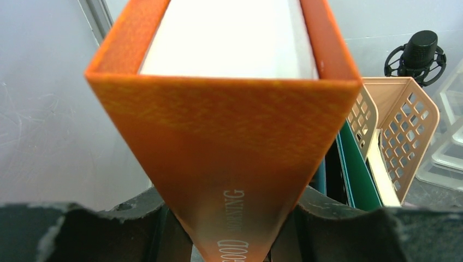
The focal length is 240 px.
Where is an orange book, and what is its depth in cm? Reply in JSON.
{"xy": [229, 136], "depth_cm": 5.2}
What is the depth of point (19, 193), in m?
0.21
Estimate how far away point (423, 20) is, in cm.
52.8
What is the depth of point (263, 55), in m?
0.06
